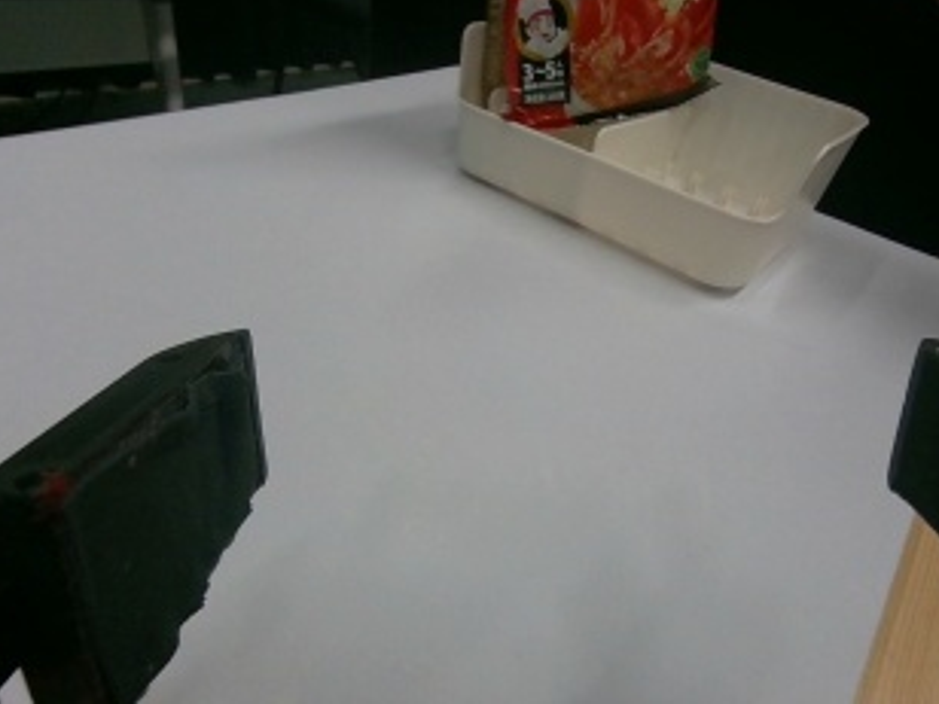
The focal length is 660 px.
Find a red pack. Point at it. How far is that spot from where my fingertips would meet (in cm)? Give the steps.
Where the fingertips would meet: pixel (572, 383), depth ≈ 11.4 cm
Red pack: pixel (608, 41), depth ≈ 40.0 cm
Forward = object depth − fingertip depth = 40.0 − 11.4 = 28.6 cm
Right of the fingertips ≈ 4.6 cm
Down from the fingertips ≈ -18.9 cm
Total distance = √(forward² + right² + down²) = √(28.6² + 4.6² + (-18.9)²) = 34.6 cm
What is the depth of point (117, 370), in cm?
25.4
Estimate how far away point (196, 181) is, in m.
0.385
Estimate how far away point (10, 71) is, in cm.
143.5
